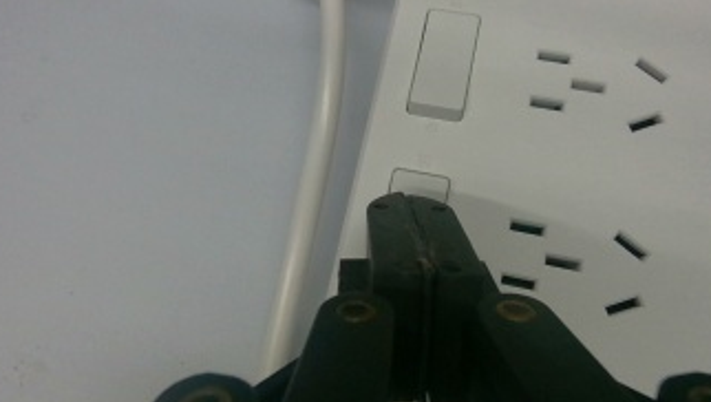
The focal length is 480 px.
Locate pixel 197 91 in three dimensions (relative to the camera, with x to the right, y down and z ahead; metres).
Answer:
(-0.051, -0.035, 0.156)

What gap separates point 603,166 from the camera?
4.37 inches

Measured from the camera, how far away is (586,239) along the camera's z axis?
10.8 centimetres

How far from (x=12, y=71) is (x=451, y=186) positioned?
6.11 inches

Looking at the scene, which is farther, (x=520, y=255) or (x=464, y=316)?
(x=520, y=255)

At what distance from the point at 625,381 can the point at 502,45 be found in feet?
0.272

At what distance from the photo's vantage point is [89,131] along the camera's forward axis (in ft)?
0.517

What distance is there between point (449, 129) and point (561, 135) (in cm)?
2.7

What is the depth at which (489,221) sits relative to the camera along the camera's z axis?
111mm

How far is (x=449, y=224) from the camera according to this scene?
3.40 inches

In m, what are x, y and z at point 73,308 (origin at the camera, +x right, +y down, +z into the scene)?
(-0.085, 0.032, 0.145)

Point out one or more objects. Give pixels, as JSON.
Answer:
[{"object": "white cable", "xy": [323, 164]}]

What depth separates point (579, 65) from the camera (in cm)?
11.7

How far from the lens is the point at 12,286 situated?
149mm

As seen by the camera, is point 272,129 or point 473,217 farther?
point 272,129

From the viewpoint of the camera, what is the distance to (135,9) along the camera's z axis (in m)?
0.165

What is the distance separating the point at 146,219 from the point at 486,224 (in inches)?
4.01

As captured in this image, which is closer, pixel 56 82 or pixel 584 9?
pixel 584 9
